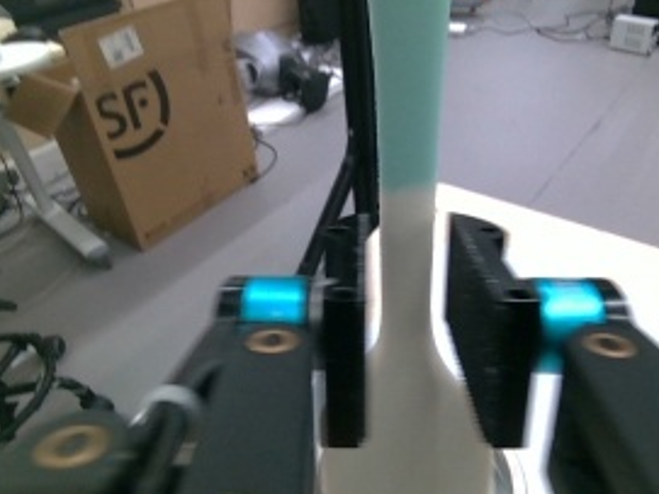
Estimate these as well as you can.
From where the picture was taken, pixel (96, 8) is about 2425 millimeters away.
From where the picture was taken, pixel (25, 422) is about 1103 millimeters away.
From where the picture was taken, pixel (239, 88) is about 1769 millimeters away.
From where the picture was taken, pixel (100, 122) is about 1437 millimeters away.
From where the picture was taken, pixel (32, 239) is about 1806 millimeters away.
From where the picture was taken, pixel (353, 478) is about 104 millimeters away.
